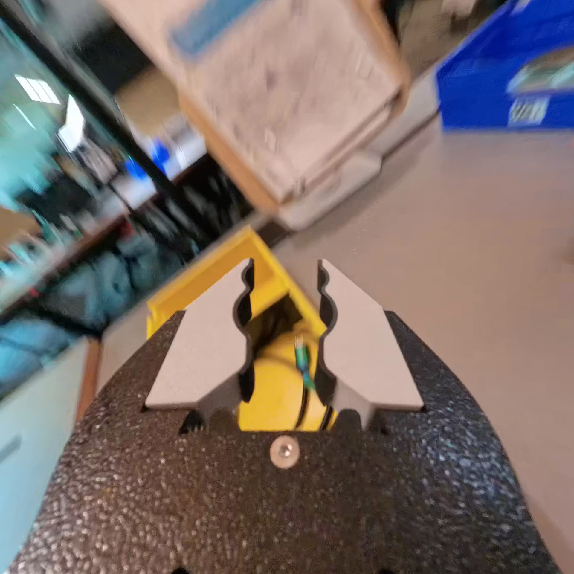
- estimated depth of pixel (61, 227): 1.68 metres
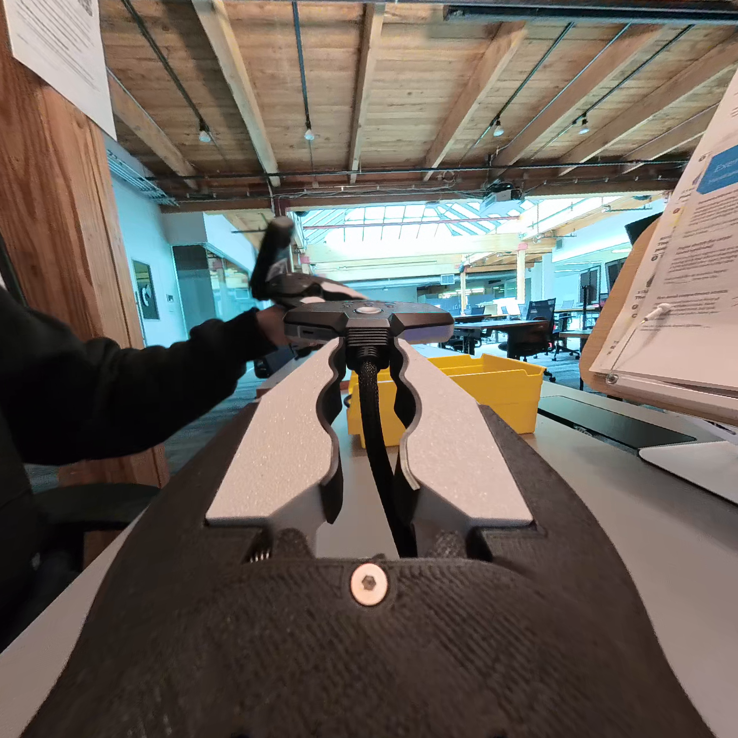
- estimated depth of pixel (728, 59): 3.18 metres
